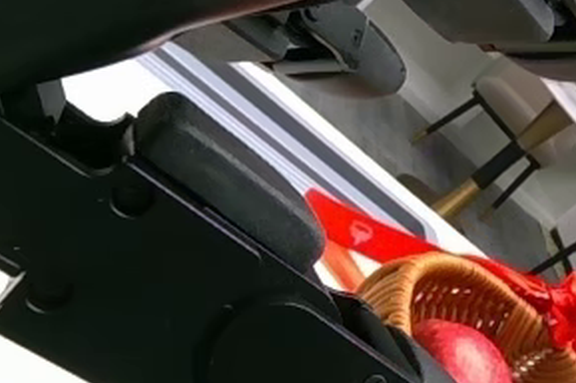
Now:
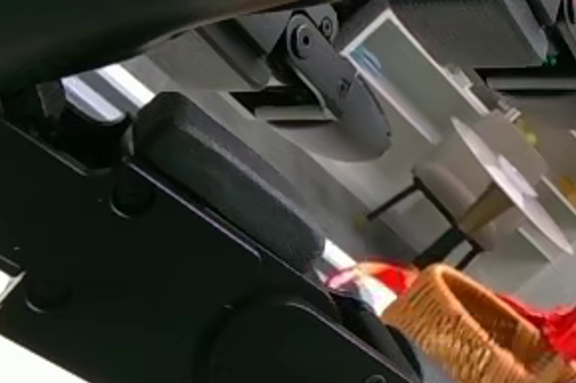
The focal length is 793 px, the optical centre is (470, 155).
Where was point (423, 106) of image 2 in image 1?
hidden
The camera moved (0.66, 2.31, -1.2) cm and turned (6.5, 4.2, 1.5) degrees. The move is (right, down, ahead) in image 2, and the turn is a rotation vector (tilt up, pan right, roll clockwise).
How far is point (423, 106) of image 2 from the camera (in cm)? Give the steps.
Same point in image 1: hidden, so can't triangulate
Estimated depth: about 386.9 cm
